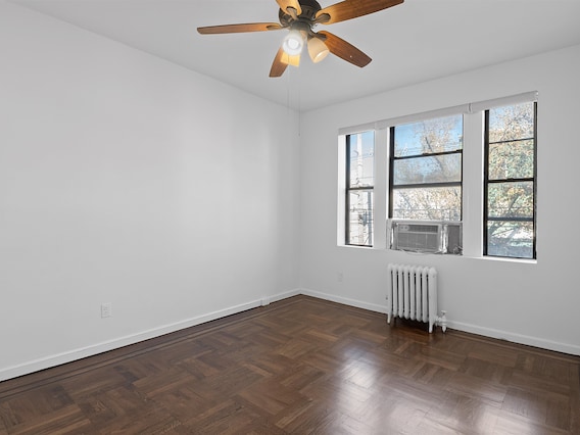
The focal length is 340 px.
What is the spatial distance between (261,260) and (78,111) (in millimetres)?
2537

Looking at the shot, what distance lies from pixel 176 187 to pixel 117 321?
135cm

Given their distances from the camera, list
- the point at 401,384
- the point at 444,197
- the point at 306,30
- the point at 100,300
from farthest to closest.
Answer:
the point at 444,197 → the point at 100,300 → the point at 401,384 → the point at 306,30

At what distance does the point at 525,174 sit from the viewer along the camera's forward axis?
322cm

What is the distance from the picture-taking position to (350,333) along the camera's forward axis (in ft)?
11.3

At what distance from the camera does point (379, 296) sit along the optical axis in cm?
414

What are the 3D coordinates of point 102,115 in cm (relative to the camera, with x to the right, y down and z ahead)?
(-159, -86, 297)

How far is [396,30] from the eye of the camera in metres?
2.68

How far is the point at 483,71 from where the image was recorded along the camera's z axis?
3.34m

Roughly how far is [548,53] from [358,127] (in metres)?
1.99

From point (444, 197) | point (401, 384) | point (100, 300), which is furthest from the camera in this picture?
point (444, 197)

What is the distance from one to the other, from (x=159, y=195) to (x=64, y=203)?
806mm

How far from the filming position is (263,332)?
3491mm

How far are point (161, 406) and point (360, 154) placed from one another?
3562mm

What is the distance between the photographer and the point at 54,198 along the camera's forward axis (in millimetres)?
2717

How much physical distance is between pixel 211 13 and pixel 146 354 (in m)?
2.78

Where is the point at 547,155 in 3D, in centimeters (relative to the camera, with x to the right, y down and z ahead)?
(231, -55, 300)

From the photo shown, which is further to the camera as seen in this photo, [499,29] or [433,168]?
[433,168]

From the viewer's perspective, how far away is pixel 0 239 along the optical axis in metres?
2.49

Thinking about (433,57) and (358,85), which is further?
(358,85)

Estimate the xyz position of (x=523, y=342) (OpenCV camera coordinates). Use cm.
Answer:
(217, 116, 311)

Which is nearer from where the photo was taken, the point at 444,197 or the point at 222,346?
the point at 222,346

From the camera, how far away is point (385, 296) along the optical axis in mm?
4066
